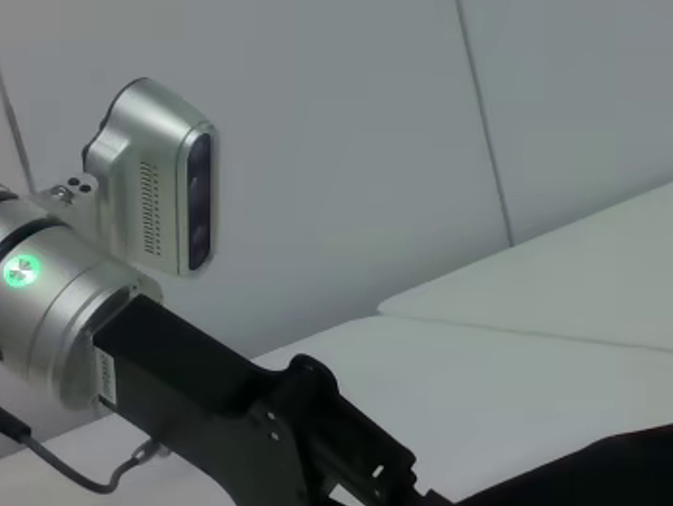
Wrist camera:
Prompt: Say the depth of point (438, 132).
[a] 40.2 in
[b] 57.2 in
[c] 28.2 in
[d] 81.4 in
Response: a

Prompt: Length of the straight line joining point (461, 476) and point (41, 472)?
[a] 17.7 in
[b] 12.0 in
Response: b

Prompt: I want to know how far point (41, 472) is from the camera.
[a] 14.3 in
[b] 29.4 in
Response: b

